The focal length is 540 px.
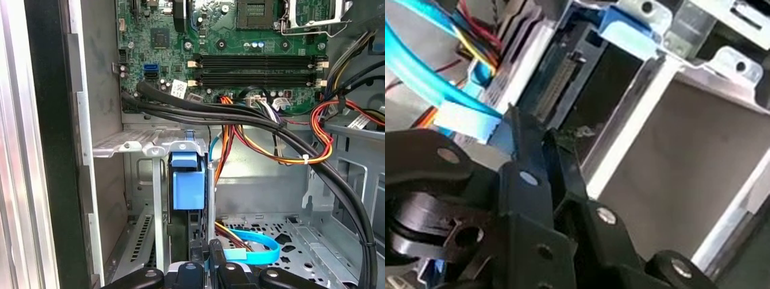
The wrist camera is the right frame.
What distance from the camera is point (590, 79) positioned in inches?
6.80

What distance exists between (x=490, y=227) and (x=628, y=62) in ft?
0.291

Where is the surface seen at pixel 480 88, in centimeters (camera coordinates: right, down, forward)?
(-4.1, -2.4, 22.6)

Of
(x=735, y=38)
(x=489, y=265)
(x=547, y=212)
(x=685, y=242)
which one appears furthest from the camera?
(x=685, y=242)

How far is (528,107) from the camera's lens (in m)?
0.175

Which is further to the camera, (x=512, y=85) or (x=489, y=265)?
(x=512, y=85)

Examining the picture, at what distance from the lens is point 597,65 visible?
0.172 metres

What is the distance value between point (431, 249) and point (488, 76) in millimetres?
129

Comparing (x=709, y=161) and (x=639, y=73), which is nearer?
(x=639, y=73)

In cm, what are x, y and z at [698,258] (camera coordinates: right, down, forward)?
(4.0, 3.8, 18.3)

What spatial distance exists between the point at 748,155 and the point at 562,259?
0.121 metres

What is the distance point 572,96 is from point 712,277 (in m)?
0.075

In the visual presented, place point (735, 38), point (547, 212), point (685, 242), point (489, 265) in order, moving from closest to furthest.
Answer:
point (489, 265), point (547, 212), point (735, 38), point (685, 242)

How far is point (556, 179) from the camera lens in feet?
0.450

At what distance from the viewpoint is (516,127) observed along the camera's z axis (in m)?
0.146

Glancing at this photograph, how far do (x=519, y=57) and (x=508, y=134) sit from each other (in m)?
0.044

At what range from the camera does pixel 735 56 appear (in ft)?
0.576

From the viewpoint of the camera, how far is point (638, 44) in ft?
0.535

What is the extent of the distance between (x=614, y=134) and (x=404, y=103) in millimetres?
173

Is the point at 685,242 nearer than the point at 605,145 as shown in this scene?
No

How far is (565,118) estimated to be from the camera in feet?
0.573

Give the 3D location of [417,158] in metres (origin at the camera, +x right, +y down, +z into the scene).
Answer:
(-0.032, 0.003, 0.103)

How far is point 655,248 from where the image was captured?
9.72 inches
